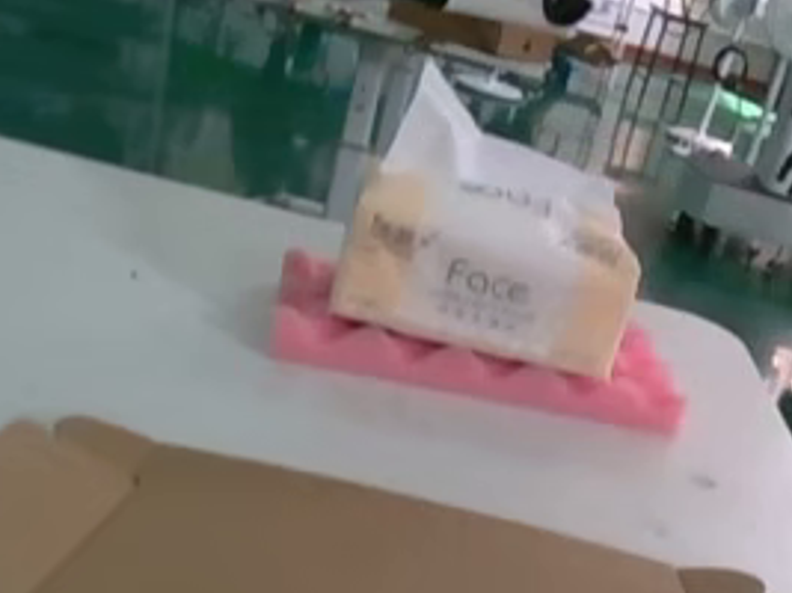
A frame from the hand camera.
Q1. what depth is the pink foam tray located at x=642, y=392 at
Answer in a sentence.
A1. The camera sees the pink foam tray located at x=642, y=392 at a depth of 66.4 cm.

